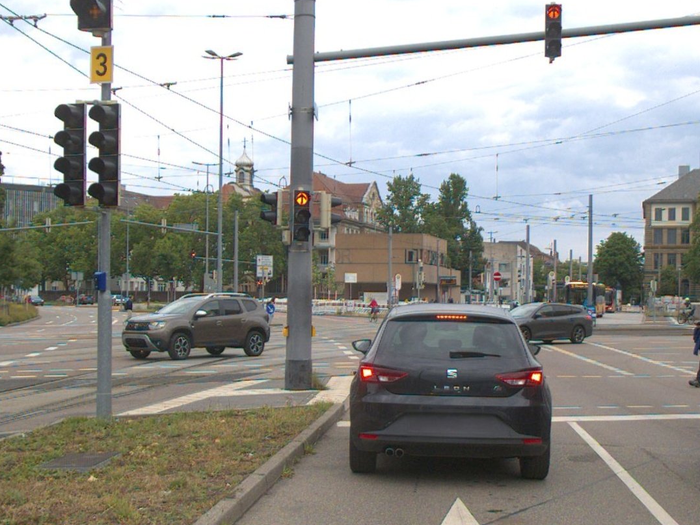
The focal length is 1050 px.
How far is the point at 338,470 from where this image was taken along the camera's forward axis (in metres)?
9.06

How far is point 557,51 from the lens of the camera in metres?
17.2

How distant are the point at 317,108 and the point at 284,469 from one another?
9539mm

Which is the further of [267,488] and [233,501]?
[267,488]

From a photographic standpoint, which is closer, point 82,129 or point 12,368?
point 82,129

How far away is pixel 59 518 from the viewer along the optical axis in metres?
6.66

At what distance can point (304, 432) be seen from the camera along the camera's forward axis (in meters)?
10.6

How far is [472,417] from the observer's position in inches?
333

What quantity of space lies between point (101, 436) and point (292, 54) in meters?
8.74

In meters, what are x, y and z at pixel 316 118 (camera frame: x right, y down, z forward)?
(-0.55, -2.27, 17.48)

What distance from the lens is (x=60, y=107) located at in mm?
11662

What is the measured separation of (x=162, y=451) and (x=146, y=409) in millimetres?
4753

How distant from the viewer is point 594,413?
14.5 m

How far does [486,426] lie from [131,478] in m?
2.81

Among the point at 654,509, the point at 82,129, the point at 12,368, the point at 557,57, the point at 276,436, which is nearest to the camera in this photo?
the point at 654,509

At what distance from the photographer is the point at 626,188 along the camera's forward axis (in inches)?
1562

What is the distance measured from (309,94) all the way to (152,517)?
38.1 feet

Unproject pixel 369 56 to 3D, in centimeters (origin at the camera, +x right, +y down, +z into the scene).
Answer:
(32, -329, 1766)

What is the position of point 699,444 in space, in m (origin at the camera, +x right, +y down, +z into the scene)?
(3.83, 1.90, 11.41)

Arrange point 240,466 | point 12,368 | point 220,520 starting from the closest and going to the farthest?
point 220,520 < point 240,466 < point 12,368

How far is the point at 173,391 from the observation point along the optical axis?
1729 cm

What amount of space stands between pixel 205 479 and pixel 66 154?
4.77m
